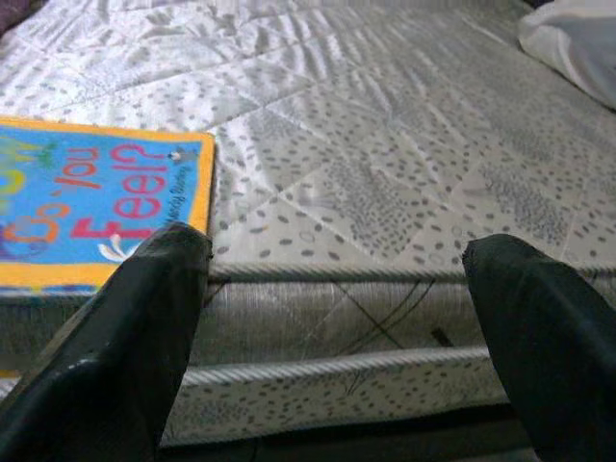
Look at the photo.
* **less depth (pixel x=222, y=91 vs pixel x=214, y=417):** Pixel x=214, y=417.
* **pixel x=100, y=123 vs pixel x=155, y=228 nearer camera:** Pixel x=155, y=228.
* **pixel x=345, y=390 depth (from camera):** 31 cm.
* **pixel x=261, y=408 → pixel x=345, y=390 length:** 7 cm.
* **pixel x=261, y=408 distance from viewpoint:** 31 cm.
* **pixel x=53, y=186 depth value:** 24 cm.
